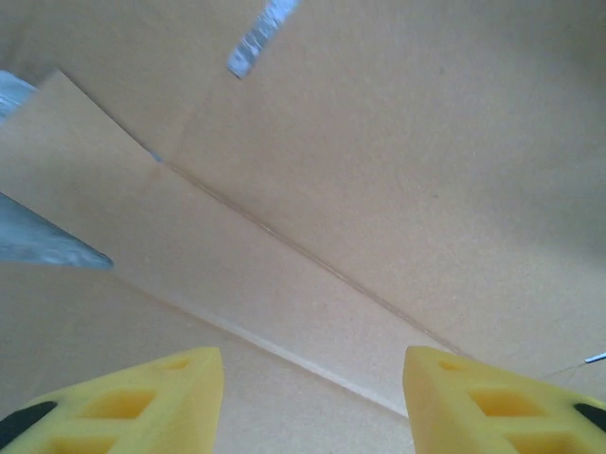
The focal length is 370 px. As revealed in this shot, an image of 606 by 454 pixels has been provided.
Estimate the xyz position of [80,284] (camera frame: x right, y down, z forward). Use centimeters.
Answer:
(-8.1, 2.0, 13.0)

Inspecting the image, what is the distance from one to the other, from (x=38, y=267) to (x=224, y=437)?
3.63 inches

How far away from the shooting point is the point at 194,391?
2.87 inches

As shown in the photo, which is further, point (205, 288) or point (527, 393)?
point (205, 288)

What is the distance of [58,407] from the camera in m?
0.062

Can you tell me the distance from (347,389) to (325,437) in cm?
2.5

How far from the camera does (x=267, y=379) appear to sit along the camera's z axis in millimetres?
162

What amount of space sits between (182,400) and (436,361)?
52mm

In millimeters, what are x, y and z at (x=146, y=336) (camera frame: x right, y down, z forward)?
(-60, 41, 138)

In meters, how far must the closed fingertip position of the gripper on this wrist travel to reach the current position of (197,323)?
0.075

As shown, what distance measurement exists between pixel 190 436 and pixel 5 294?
88 mm

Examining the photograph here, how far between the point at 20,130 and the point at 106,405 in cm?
10.8

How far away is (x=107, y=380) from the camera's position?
71 millimetres

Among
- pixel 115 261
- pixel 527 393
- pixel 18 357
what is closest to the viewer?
pixel 527 393

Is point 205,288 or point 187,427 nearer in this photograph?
point 187,427

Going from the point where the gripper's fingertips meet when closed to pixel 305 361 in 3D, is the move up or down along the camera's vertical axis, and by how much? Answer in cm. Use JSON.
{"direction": "down", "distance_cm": 2.8}

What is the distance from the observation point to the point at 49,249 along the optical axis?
5.04 inches

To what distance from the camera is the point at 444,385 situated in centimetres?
6.9

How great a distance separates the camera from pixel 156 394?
6.8 cm

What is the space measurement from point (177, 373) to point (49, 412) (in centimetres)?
2.1

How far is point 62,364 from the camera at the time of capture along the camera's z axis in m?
0.120

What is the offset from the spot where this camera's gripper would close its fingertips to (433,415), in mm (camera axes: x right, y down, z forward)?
(23, 2, -21)

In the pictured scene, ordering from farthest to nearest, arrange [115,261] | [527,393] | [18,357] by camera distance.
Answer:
[115,261] > [18,357] > [527,393]

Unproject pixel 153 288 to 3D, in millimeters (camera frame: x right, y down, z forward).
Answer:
(-60, 24, 145)

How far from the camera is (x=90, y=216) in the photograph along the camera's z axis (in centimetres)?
13.7

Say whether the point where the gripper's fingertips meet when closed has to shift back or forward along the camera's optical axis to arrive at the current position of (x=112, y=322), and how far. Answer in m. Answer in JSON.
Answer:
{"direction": "forward", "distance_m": 0.040}

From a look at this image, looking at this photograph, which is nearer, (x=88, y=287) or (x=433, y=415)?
(x=433, y=415)
